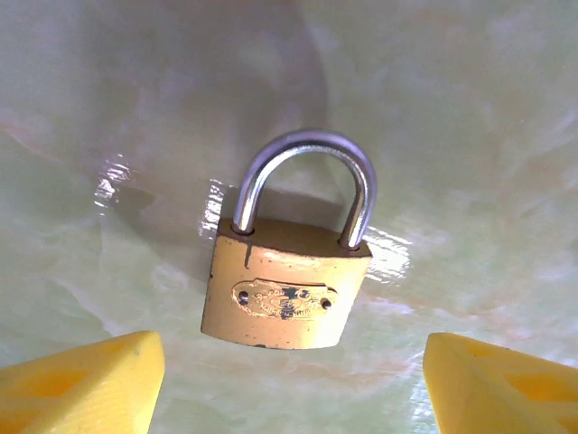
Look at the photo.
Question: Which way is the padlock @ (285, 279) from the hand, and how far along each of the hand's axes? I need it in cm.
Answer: Left 0.2 centimetres, up 0.6 centimetres, forward 1.2 centimetres.

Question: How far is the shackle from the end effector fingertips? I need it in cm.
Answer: ~4.9 centimetres.

